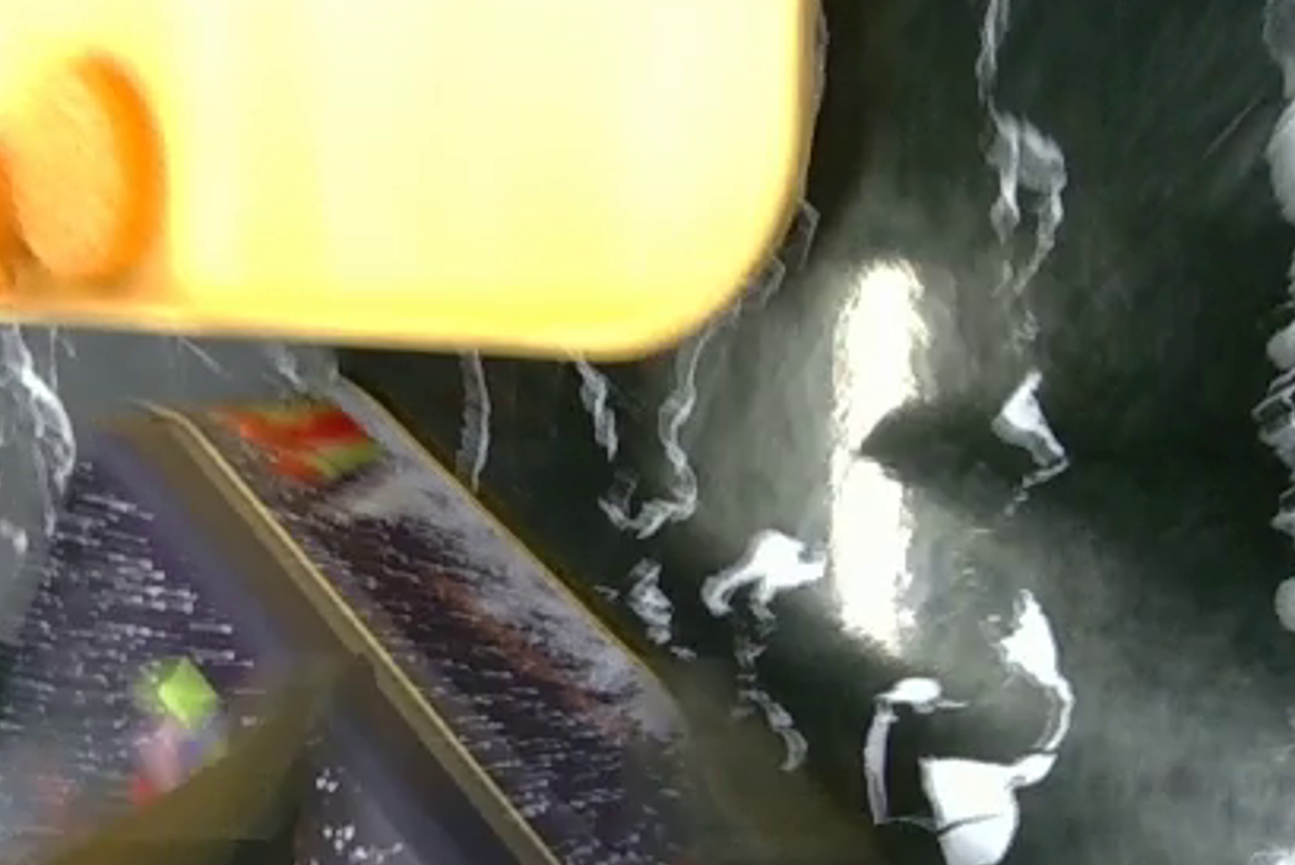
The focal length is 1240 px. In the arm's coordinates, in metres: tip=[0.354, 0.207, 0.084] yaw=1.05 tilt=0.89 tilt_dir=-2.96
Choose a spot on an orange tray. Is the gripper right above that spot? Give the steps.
Orange tray: pixel (441, 30)
Spot straight below the gripper: (769, 564)
Offset right in the image ≈ -0.062 m
Offset up in the image ≈ 0.088 m
Image right, in the arm's axes = (cos(yaw), sin(yaw)) = (cos(1.05), sin(1.05)) = (0.498, 0.867)
Image up, in the arm's axes = (-sin(yaw), cos(yaw)) = (-0.867, 0.498)
Move = offset right × image right + offset up × image up = -0.062 × (0.498, 0.867) + 0.088 × (-0.867, 0.498) = (-0.107, -0.010) m
New position = tip + move = (0.354, 0.207) + (-0.107, -0.010) = (0.247, 0.197) m
Distance to move = √((-0.107)² + (-0.010)²) = 0.107 m
Lined up (within 0.02 m)? 0.107 ≥ 0.02, so no
